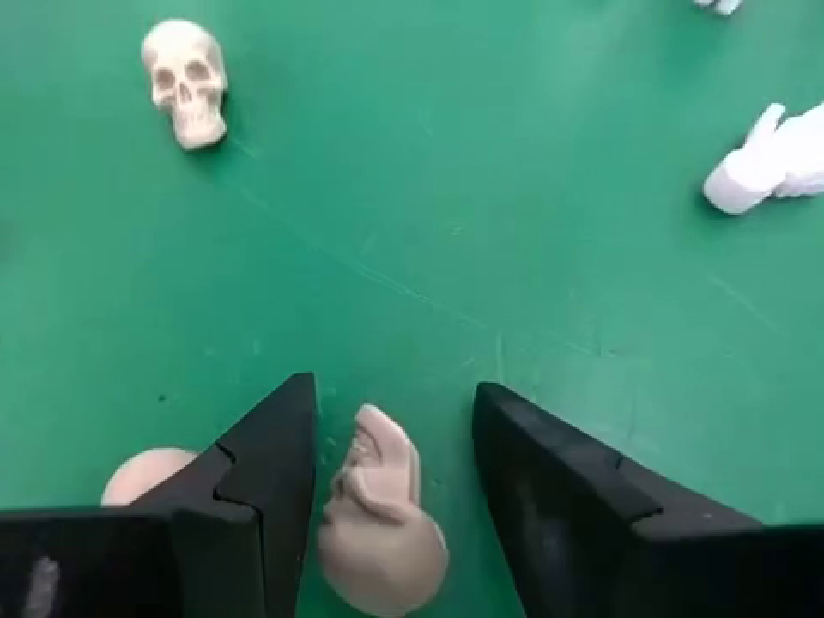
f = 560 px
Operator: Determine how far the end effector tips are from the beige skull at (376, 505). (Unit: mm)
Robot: 25mm
